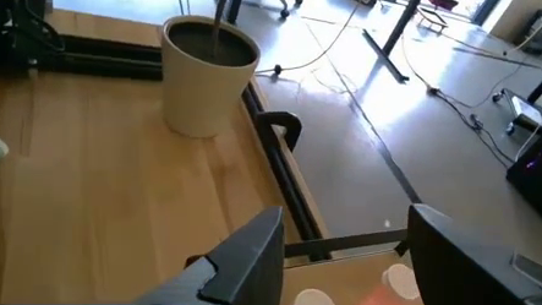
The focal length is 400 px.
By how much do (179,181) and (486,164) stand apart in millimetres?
2689

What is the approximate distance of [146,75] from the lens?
0.684 meters

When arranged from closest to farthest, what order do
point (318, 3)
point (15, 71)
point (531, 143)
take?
point (15, 71), point (531, 143), point (318, 3)

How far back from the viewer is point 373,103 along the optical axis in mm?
2775

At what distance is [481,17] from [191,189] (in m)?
5.709

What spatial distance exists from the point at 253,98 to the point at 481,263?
0.665 metres

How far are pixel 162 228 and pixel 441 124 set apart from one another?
2818 millimetres

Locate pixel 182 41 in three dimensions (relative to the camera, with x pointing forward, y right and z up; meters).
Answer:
(0.574, -0.122, 0.157)

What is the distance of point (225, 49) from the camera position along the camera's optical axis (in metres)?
0.593

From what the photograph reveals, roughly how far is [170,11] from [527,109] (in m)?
3.020

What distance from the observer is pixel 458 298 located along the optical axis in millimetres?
75

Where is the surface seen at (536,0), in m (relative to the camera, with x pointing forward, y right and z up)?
(4.721, 3.420, 1.964)

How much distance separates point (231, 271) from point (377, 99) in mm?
2915

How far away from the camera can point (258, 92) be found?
28.79 inches

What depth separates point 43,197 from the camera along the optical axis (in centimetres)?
46.7

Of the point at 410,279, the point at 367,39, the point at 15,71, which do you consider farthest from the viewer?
the point at 367,39

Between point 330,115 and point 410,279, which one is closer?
point 410,279

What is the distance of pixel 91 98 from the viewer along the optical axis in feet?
1.995

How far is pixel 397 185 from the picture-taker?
7.083ft

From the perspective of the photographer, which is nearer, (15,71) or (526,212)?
(15,71)

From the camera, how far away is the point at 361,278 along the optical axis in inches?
13.23

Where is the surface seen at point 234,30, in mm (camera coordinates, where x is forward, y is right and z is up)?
(600, -53, 183)

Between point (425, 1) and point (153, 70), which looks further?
point (425, 1)
